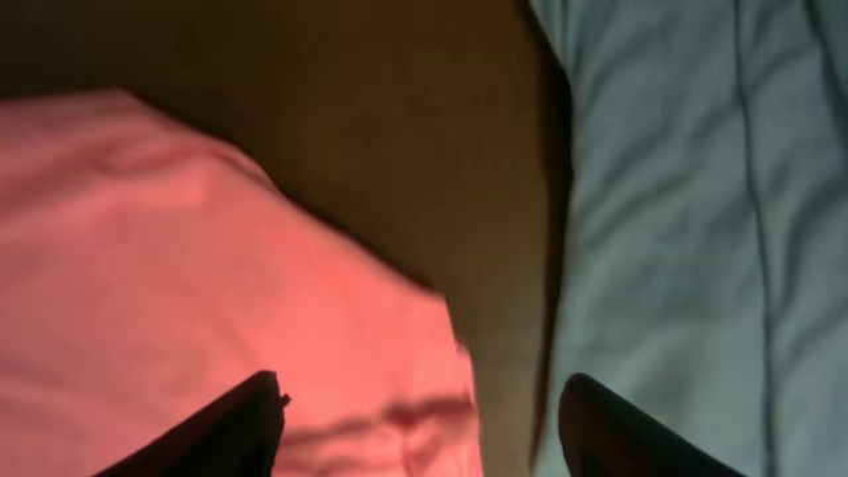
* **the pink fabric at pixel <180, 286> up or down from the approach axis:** Down.
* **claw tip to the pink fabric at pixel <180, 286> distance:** 20.0 centimeters.
